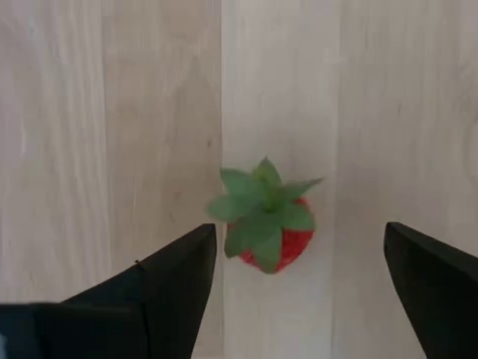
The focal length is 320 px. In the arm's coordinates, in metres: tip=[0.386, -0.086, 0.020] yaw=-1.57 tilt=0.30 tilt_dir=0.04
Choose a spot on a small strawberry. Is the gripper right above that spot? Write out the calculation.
Small strawberry: pixel (267, 224)
Where the gripper would land: (298, 234)
Error right in the picture ≈ -0.010 m
Error up in the picture ≈ 0.003 m
Picture right, in the arm's axes = (cos(yaw), sin(yaw)) = (cos(-1.57), sin(-1.57)) = (0.001, -1.000)
Picture up, in the arm's axes = (-sin(yaw), cos(yaw)) = (1.000, 0.001)
Move = error right × picture right + error up × picture up = -0.010 × (0.001, -1.000) + 0.003 × (1.000, 0.001) = (0.003, 0.010) m
Goal = tip + move = (0.386, -0.086) + (0.003, 0.010) = (0.389, -0.076) m
Length of the move = √(0.003² + 0.010²) = 0.010 m
Lined up (within 0.02 m)? 0.010 < 0.02, so yes
